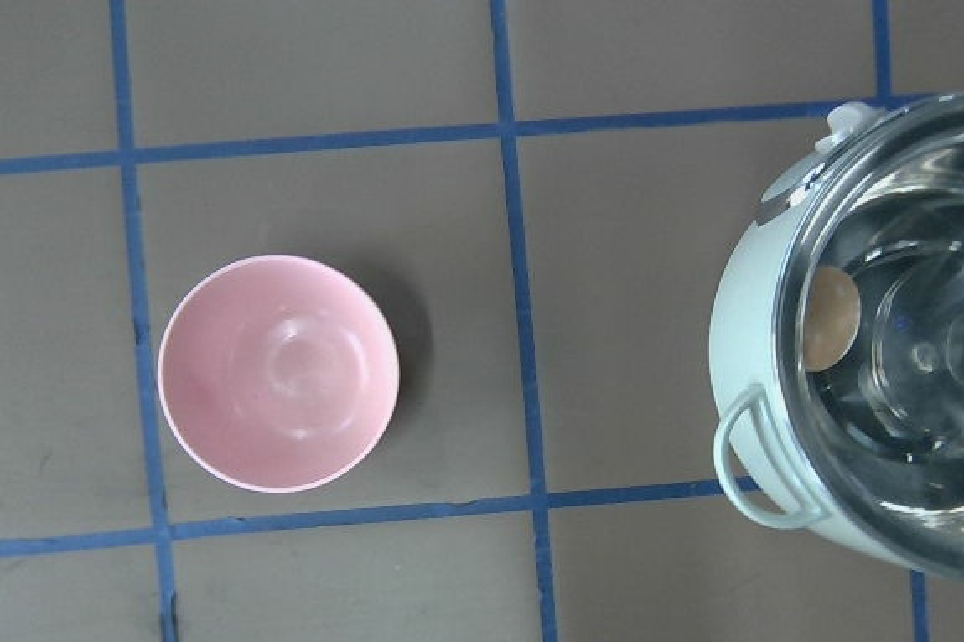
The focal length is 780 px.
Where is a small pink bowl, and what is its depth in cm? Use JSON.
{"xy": [277, 372], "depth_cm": 48.4}
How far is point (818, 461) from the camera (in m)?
0.37
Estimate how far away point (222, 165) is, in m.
0.49
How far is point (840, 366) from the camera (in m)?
0.47
